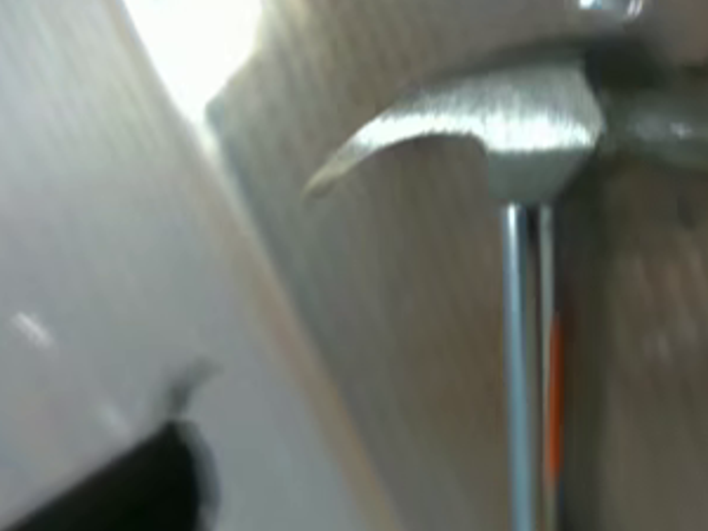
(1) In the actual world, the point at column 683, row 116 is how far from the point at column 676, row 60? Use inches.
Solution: 0.7 inches or so.
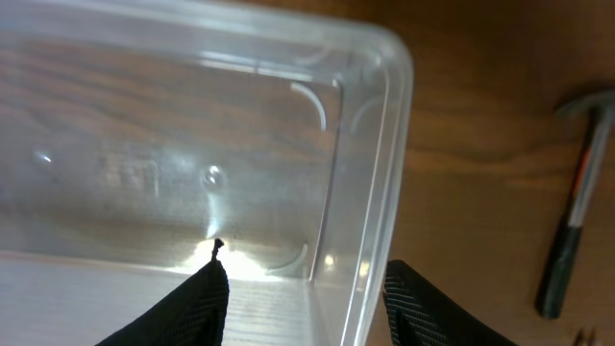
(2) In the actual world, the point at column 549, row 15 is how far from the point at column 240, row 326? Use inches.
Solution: 13.0 inches or so.
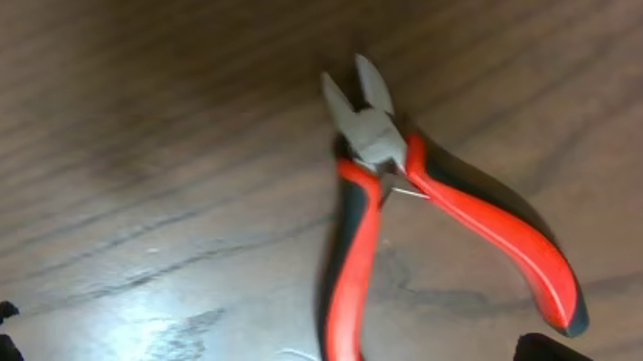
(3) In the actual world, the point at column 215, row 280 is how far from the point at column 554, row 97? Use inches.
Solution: 4.5 inches or so.
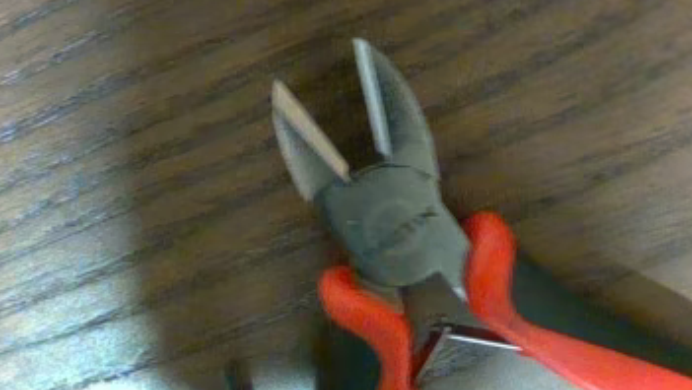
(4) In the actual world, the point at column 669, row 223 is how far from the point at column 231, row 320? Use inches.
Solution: 2.5 inches or so.
